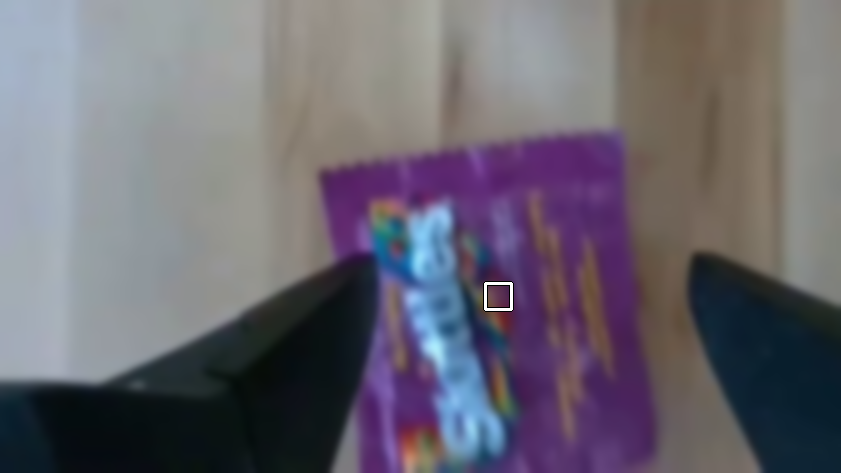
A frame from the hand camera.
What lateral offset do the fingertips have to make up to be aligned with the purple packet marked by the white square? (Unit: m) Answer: left 0.009m
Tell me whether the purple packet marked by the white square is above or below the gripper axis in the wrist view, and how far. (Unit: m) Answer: down 0.010m
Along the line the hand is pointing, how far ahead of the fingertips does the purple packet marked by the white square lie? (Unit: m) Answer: 0.009m
